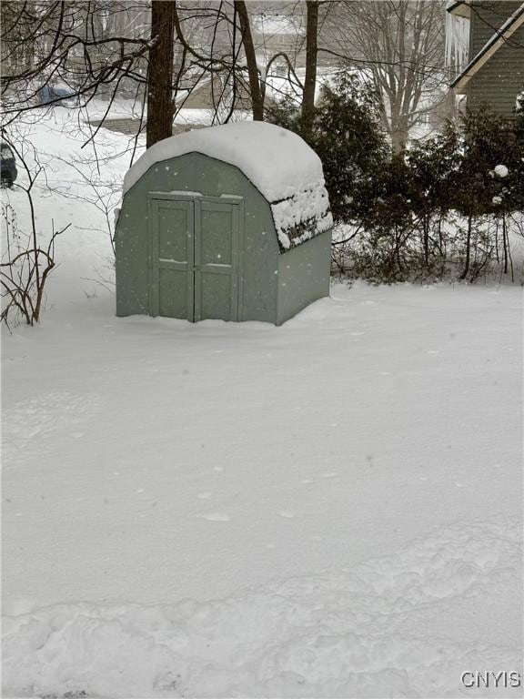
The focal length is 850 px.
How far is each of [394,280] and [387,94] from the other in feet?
60.3

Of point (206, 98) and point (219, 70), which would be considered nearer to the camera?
point (219, 70)

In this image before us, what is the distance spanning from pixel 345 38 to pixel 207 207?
22.5 m

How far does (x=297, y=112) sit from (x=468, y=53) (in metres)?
10.9

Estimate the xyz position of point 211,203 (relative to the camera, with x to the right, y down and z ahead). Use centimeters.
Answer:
(-58, -169, 988)

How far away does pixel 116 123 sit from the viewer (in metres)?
32.0

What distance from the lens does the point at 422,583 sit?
4430 mm

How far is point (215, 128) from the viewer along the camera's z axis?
1005 centimetres

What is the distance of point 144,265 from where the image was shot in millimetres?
10445

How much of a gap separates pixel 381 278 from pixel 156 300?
4175mm

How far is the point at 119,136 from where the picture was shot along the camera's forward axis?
98.5ft

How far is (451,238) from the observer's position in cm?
1327

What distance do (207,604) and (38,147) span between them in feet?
77.4

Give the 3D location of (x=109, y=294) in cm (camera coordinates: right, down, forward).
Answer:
(-228, -82, 1274)

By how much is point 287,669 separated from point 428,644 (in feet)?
2.20

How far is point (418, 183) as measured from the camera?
42.4 ft

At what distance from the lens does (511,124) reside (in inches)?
503

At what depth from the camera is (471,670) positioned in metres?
3.78

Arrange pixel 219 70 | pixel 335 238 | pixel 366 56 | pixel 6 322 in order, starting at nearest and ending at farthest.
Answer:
pixel 6 322
pixel 219 70
pixel 335 238
pixel 366 56

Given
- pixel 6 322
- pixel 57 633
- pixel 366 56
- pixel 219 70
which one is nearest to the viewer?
pixel 57 633

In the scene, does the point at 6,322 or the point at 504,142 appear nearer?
the point at 6,322

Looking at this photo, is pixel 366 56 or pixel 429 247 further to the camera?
pixel 366 56

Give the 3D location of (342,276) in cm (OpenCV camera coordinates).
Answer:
(128, -116, 1357)
